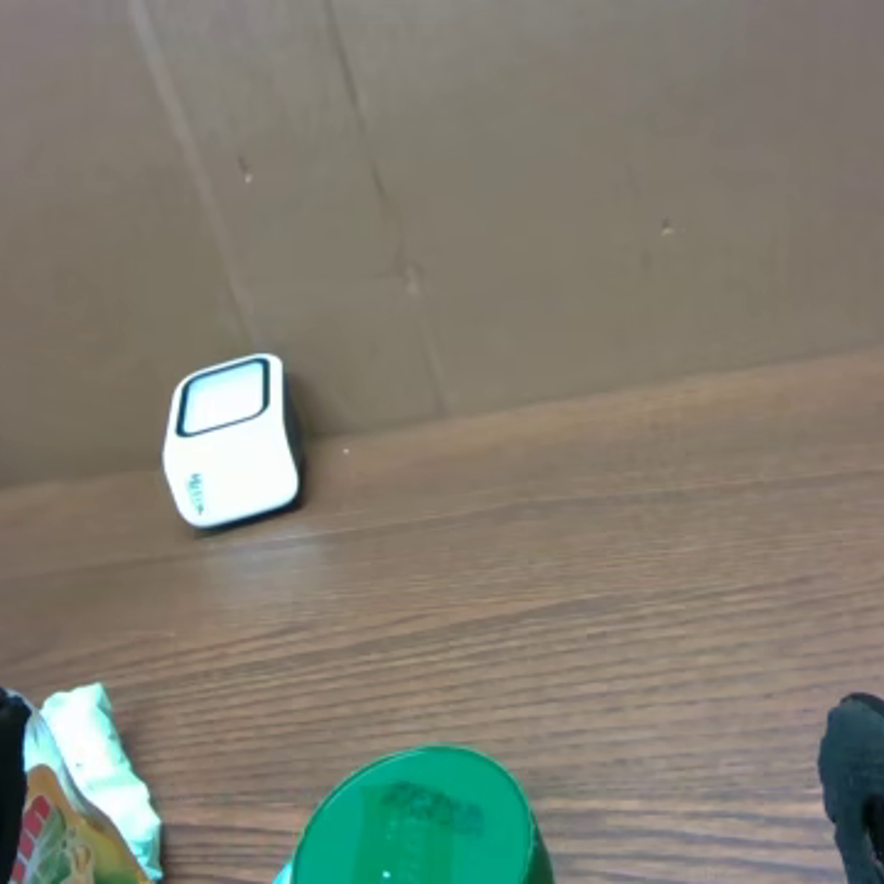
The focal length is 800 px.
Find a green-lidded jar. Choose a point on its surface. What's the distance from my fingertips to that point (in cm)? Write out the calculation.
Where the fingertips would meet: pixel (440, 731), depth ≈ 9.5 cm
Green-lidded jar: pixel (426, 821), depth ≈ 20.9 cm
Forward = object depth − fingertip depth = 20.9 − 9.5 = 11.4 cm
Right of the fingertips ≈ -0.4 cm
Down from the fingertips ≈ 6.6 cm
Total distance = √(forward² + right² + down²) = √(11.4² + (-0.4)² + 6.6²) = 13.2 cm
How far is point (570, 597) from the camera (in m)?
0.409
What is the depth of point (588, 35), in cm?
51.6
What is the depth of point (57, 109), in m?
0.609
